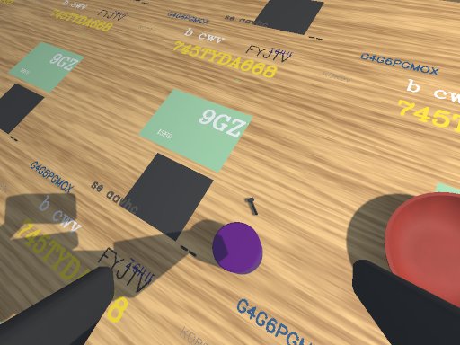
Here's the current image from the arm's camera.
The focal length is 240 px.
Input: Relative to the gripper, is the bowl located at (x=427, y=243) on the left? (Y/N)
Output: N
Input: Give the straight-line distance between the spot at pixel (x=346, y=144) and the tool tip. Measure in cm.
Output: approximately 23.0 centimeters
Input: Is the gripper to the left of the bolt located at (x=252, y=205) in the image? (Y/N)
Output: Y
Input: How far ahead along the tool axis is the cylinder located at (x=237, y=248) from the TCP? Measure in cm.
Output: approximately 9.6 centimeters
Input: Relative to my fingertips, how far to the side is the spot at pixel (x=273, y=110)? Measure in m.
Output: right 0.056 meters
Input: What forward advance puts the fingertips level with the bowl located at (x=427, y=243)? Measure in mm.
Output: approximately 109 millimeters
